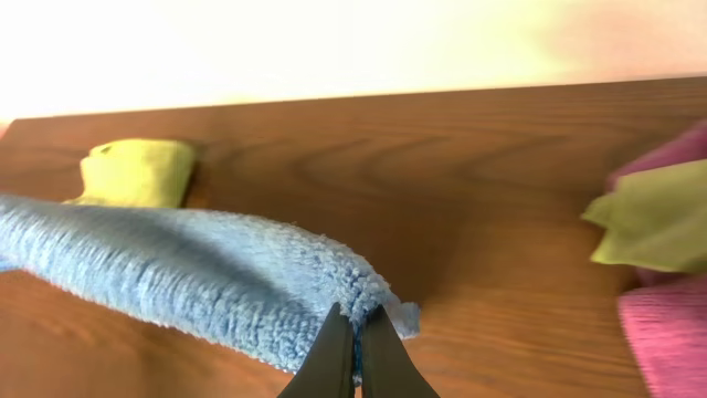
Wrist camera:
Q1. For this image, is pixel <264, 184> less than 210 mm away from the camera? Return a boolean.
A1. False

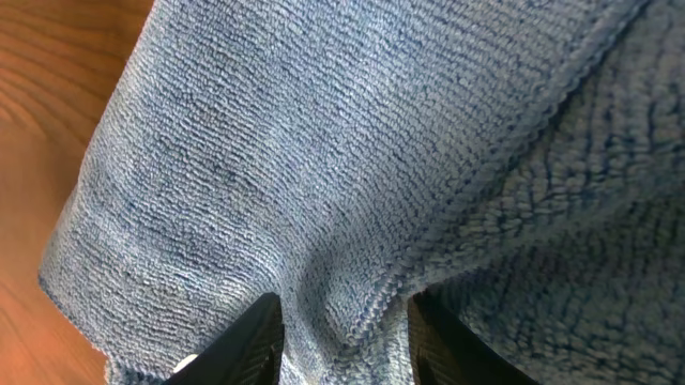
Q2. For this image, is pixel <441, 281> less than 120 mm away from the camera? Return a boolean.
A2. True

